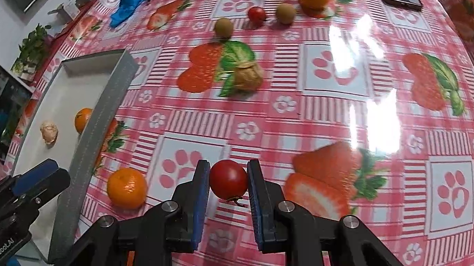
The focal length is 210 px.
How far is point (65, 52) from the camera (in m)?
0.354
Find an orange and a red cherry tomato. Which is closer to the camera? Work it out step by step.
Orange: pixel (126, 188), depth ≈ 15.6 cm
Red cherry tomato: pixel (227, 174), depth ≈ 10.9 cm
Compare the depths: 10.9 < 15.6
Answer: red cherry tomato
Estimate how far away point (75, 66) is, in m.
0.315
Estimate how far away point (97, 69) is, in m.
0.299
